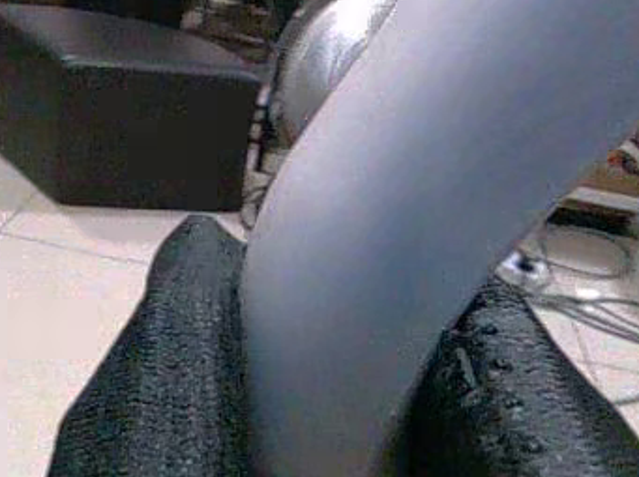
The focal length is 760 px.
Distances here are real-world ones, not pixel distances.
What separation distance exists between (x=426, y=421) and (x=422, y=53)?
0.109ft

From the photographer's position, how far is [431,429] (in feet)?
0.232

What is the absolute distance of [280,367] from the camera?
7.5cm

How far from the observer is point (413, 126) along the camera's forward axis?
0.215 ft

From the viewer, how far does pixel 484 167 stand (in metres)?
0.065

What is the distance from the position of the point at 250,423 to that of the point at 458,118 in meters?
0.037

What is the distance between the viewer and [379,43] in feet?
0.236

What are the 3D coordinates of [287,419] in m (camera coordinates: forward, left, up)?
(0.076, 0.003, -0.018)

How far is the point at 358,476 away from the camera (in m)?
0.078

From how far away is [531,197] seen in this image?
0.068 meters

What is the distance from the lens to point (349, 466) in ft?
0.253

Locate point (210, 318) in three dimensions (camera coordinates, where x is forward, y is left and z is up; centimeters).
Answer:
(7.5, 1.1, -0.8)
